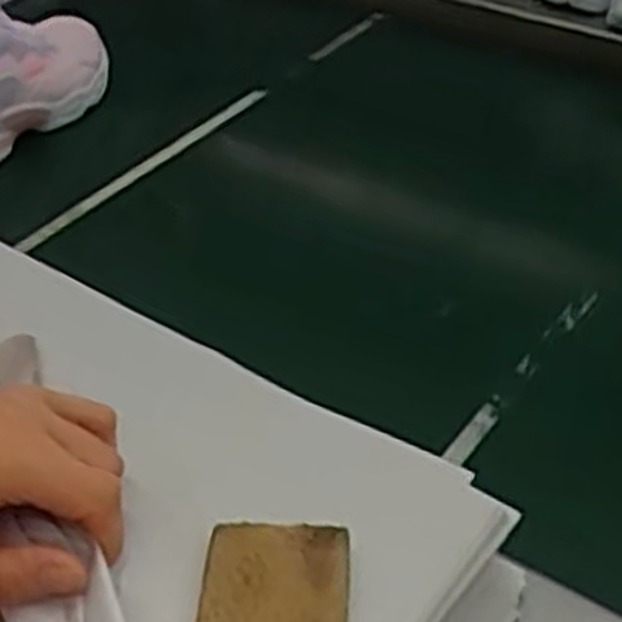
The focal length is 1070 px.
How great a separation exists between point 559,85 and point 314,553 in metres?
0.633

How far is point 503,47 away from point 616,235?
0.264m

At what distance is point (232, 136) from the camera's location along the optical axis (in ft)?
4.339

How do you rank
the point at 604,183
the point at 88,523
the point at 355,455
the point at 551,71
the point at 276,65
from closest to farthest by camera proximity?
1. the point at 88,523
2. the point at 355,455
3. the point at 551,71
4. the point at 604,183
5. the point at 276,65

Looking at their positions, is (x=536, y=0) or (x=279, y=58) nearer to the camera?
(x=536, y=0)

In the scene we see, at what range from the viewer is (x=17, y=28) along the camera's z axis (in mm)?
768

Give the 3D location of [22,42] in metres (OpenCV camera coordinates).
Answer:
(-0.210, -0.196, 0.762)

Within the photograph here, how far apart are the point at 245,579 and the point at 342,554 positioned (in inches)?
1.43

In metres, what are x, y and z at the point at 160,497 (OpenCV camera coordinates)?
(-0.057, 0.070, 0.400)

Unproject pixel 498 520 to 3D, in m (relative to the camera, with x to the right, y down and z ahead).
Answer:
(0.071, 0.080, 0.415)

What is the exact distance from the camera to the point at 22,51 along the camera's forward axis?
0.757 m

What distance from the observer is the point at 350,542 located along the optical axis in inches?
15.31

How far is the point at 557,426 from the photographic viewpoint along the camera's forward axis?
124.3 cm

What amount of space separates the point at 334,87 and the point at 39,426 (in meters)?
0.781

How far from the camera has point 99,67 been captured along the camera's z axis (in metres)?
0.860

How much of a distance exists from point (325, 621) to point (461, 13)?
709 millimetres

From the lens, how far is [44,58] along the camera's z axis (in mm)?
788

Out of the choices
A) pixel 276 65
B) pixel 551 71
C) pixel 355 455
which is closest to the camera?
pixel 355 455

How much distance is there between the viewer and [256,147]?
1288mm

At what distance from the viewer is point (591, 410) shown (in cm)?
119.3

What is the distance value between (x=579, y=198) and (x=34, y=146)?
1.811ft

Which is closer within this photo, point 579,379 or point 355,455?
point 355,455

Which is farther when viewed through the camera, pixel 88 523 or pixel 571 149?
pixel 571 149
